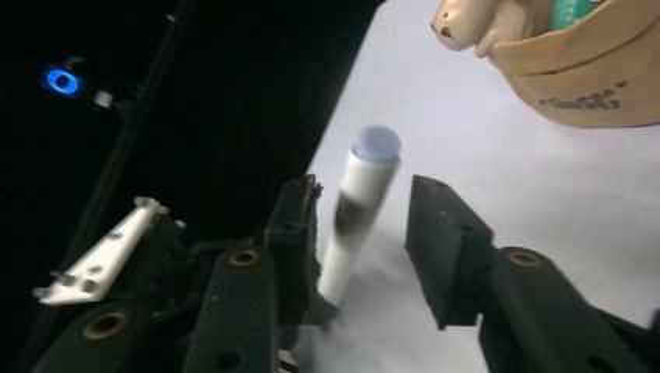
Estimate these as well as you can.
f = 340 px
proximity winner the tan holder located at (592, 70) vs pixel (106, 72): The tan holder located at (592, 70)
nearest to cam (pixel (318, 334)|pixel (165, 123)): Pixel (318, 334)
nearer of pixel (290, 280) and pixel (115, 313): Pixel (115, 313)
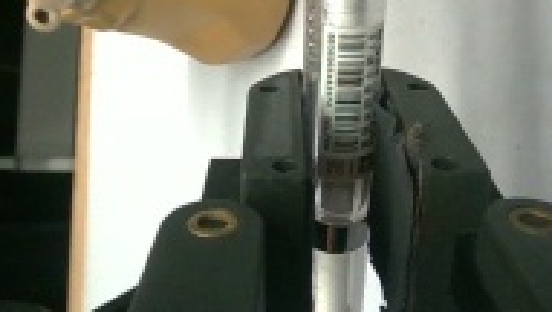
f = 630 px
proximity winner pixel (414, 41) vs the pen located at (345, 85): The pen located at (345, 85)
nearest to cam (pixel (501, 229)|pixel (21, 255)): Pixel (501, 229)
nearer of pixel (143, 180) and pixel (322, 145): Pixel (322, 145)
